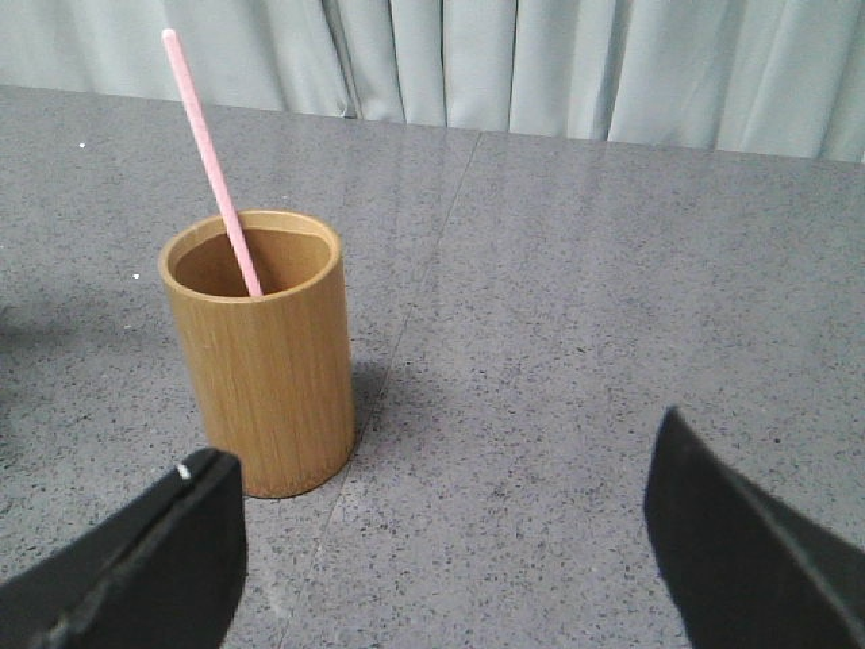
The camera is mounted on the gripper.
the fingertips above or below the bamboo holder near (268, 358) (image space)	below
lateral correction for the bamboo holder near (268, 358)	left
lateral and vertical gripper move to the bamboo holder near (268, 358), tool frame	left: 3.0 in / down: 2.2 in
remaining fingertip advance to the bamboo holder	6.9 in
